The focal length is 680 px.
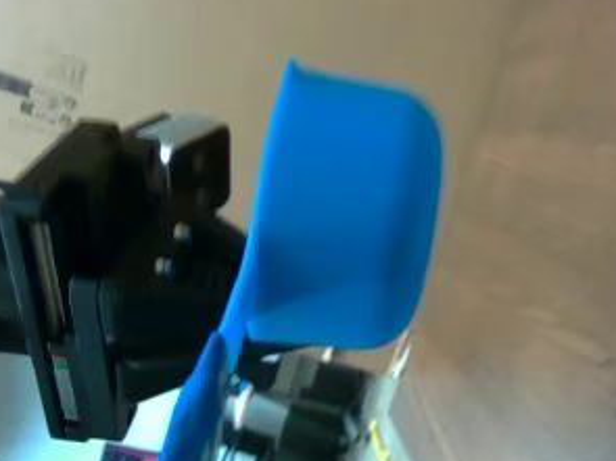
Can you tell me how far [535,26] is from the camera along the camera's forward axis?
2.732ft

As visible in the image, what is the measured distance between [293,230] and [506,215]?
2.044 feet

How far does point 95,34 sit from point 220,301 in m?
0.675

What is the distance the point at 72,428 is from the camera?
229 mm

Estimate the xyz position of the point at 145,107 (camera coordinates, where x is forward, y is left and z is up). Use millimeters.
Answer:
(841, 199, 150)

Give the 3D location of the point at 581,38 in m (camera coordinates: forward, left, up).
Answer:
(0.701, -0.283, 0.198)

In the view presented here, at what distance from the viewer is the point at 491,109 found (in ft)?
2.915

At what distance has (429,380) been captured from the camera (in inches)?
32.25

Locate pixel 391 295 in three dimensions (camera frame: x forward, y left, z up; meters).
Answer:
(0.178, -0.022, -0.017)

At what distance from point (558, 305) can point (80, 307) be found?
48.2cm

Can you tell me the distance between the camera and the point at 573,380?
53.2 cm

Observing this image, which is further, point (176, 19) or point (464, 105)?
point (464, 105)

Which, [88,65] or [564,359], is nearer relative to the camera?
[564,359]

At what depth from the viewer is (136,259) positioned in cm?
22.1

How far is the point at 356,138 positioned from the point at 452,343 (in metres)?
0.654

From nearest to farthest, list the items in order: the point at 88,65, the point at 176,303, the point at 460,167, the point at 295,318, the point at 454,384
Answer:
the point at 295,318 < the point at 176,303 < the point at 454,384 < the point at 88,65 < the point at 460,167

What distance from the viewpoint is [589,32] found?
0.691 metres

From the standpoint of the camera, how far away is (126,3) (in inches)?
31.71

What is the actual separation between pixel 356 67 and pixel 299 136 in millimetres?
737

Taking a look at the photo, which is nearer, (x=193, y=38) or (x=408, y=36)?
(x=193, y=38)

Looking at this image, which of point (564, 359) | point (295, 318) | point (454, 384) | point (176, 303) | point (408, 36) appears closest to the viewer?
point (295, 318)

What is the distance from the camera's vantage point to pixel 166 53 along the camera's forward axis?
32.56 inches

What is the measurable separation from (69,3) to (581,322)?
652mm
